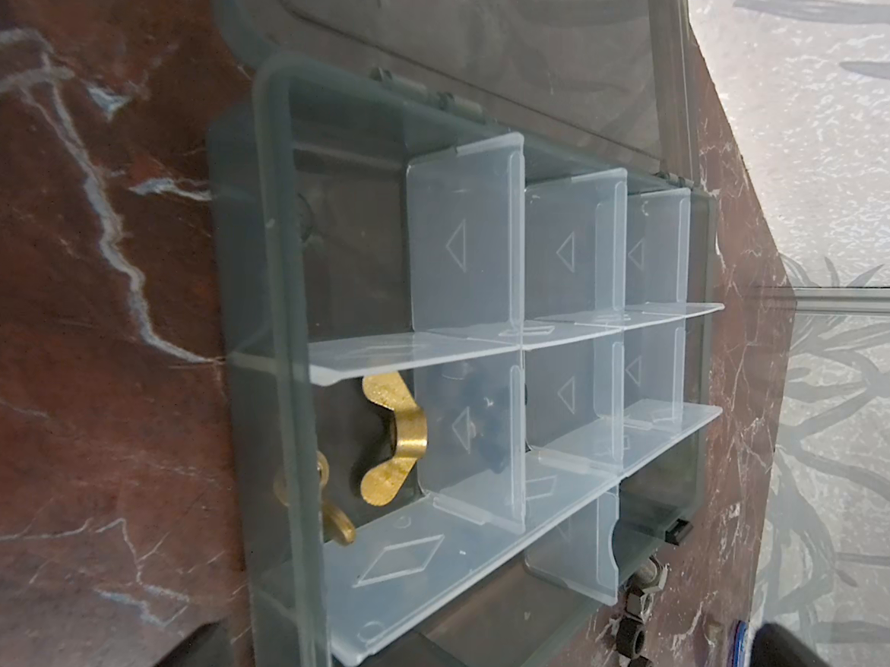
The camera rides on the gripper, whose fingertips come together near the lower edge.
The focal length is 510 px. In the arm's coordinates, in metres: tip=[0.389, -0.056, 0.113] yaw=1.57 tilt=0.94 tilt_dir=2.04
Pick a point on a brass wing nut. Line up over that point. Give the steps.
Brass wing nut: pixel (411, 446)
Spot straight below the gripper: (319, 566)
Offset right in the picture ≈ 0.056 m
Offset up in the picture ≈ 0.014 m
Picture right, in the arm's axes = (cos(yaw), sin(yaw)) = (cos(1.57), sin(1.57)) = (0.001, 1.000)
Picture up, in the arm's axes = (-sin(yaw), cos(yaw)) = (-1.000, 0.001)
Move = offset right * picture right + offset up * picture up = 0.056 * (0.001, 1.000) + 0.014 * (-1.000, 0.001) = (-0.014, 0.056) m
Target = tip + move = (0.389, -0.056) + (-0.014, 0.056) = (0.375, 0.000) m
Length of the move = sqrt((-0.014)^2 + 0.056^2) = 0.058 m
Lined up before the move (within 0.02 m)? 0.058 >= 0.02, so no
